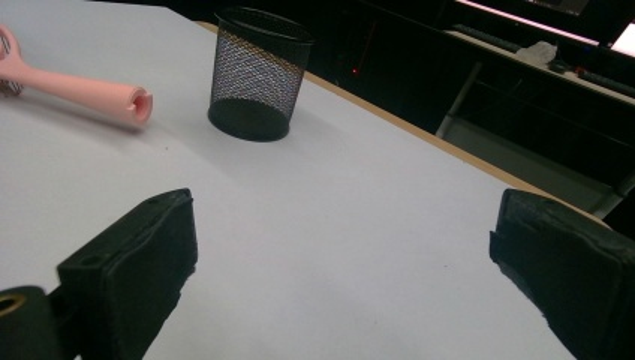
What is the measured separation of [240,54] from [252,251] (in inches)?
6.37

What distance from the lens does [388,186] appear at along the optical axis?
12.18 inches

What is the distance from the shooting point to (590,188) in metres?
1.416

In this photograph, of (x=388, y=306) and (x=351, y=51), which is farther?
(x=351, y=51)

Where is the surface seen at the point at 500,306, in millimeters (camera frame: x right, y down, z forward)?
(127, 86, 221)

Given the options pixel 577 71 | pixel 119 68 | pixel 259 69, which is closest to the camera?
pixel 259 69

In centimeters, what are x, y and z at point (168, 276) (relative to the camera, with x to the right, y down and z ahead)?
(-3.5, 2.2, 7.6)

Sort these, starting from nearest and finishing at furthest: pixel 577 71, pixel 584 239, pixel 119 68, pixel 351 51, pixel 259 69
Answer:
1. pixel 584 239
2. pixel 259 69
3. pixel 119 68
4. pixel 577 71
5. pixel 351 51

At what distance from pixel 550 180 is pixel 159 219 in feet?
5.932

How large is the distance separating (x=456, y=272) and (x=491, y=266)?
0.041 m

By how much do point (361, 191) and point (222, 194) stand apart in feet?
0.398

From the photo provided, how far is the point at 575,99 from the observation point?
924mm

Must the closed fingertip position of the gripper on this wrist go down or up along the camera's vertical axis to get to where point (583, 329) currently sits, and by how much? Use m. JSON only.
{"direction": "down", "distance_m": 0.020}

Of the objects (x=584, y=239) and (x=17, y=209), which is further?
(x=17, y=209)

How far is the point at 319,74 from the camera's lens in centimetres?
161.9

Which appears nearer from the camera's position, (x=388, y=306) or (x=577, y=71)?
(x=388, y=306)

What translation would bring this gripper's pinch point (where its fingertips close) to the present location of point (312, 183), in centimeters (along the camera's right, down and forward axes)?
(-1.2, -0.6, 16.2)

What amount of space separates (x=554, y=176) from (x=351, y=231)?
5.377ft

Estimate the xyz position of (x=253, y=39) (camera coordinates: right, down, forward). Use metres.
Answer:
(-0.049, -0.111, 0.254)

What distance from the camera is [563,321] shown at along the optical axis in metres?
0.067

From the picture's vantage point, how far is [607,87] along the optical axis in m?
1.165

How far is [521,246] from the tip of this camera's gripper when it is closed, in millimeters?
54

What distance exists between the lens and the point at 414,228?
0.266 m

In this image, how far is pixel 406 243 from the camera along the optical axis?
0.812 feet

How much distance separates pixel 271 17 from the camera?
1.038 feet

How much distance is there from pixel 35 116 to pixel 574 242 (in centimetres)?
32.2

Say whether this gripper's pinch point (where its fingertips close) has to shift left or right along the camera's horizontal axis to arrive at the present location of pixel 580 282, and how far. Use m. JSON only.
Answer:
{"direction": "right", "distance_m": 0.043}
